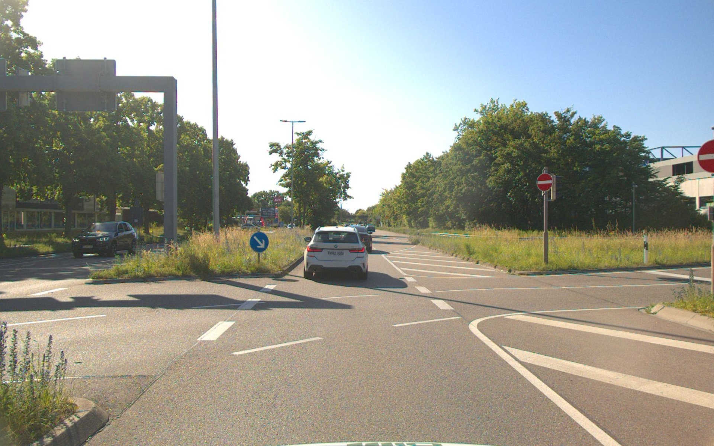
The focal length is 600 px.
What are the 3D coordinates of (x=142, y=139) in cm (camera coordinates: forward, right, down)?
(6199, -2271, -782)

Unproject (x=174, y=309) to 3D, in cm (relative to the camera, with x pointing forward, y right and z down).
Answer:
(1073, -336, 153)

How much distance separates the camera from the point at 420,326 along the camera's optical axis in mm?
8990

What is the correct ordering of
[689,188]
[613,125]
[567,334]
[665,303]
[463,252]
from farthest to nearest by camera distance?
[689,188], [613,125], [463,252], [665,303], [567,334]

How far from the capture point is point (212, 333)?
27.4 feet

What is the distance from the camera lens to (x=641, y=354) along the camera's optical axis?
7287 millimetres

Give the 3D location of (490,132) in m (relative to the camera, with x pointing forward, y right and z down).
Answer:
(69.51, 14.77, -9.55)

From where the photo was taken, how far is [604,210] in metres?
58.9

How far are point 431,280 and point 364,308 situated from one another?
20.3ft

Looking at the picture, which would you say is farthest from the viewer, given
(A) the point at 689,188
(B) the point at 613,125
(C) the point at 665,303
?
(A) the point at 689,188

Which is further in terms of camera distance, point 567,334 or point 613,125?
point 613,125

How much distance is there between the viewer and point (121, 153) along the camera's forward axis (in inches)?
2394

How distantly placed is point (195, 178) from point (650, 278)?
6746 centimetres

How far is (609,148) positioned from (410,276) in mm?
46076

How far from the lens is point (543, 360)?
682 cm

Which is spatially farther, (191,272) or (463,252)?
(463,252)

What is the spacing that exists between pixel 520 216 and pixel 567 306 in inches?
2202

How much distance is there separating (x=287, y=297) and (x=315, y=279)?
4.29m

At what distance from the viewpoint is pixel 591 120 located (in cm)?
6039

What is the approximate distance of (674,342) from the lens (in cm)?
811

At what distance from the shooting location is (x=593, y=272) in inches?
771

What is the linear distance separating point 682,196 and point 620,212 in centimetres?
1194

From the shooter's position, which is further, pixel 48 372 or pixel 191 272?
pixel 191 272
